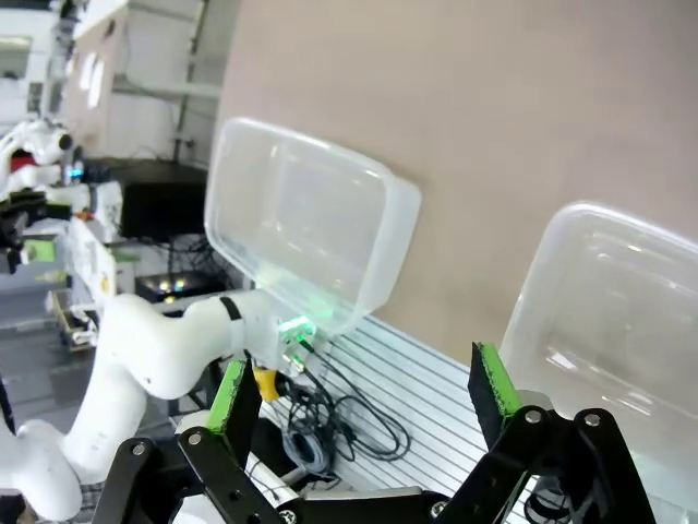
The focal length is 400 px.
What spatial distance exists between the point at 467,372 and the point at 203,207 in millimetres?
1564

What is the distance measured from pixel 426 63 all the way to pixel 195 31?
8.694ft

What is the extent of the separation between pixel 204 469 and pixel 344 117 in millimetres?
532

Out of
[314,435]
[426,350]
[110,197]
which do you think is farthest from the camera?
[110,197]

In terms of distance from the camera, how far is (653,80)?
0.926 feet

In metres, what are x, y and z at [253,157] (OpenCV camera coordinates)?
(-0.173, -0.204, 0.684)

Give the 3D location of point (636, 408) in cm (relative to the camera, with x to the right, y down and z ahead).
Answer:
(31.2, 15.0, 33.1)

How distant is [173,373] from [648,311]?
0.639 m

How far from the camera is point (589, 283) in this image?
36.3cm

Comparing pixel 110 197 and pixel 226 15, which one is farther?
pixel 226 15

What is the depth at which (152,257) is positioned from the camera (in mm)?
2627

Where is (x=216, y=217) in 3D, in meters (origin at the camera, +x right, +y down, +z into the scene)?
(-0.270, -0.107, 0.771)

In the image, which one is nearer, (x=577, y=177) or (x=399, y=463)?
(x=577, y=177)

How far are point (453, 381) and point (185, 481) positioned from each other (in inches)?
23.64

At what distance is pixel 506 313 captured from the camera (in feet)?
1.409

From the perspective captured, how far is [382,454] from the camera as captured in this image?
0.748m

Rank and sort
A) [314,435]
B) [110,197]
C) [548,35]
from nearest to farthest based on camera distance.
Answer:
[548,35], [314,435], [110,197]

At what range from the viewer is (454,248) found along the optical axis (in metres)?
0.462

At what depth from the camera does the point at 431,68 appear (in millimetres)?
445

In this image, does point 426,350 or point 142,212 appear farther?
point 142,212

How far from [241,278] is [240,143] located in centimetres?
161.1

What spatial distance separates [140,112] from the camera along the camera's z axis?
2.373m

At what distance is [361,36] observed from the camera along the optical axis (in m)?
0.503
